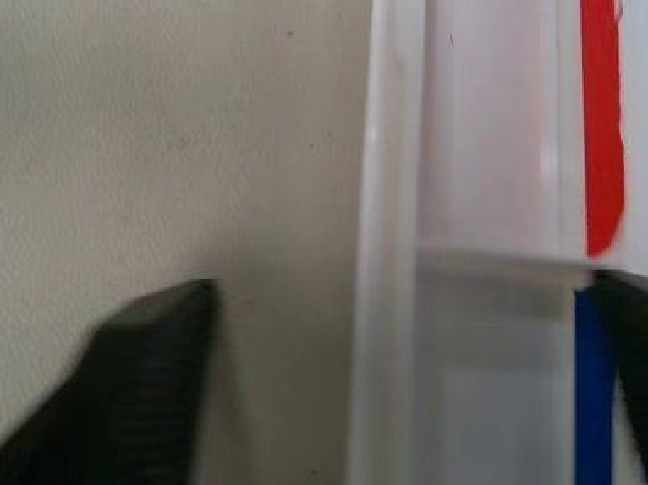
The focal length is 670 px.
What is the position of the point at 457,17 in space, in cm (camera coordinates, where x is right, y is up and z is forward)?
(2.4, 4.1, 12.0)

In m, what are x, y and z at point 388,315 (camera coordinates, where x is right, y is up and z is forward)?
(0.010, -0.011, 0.105)

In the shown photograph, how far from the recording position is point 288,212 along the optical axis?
0.109 m

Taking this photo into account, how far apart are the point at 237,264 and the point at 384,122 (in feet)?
0.113

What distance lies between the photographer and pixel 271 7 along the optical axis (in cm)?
11.7

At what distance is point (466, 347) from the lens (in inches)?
4.17

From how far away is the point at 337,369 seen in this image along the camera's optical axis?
0.337 ft

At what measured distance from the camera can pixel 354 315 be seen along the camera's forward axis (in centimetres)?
10.5

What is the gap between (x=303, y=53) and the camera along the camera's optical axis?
0.116 m

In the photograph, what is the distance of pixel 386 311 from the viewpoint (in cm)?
10.5

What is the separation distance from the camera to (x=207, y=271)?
0.344 ft

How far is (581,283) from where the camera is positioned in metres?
0.112

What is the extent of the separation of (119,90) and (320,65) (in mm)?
34

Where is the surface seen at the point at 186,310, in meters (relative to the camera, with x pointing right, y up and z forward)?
(-0.017, -0.009, 0.086)

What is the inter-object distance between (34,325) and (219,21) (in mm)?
58

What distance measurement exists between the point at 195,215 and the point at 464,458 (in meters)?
0.057

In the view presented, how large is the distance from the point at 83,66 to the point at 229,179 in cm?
3.0

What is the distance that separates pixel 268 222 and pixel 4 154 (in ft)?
0.138
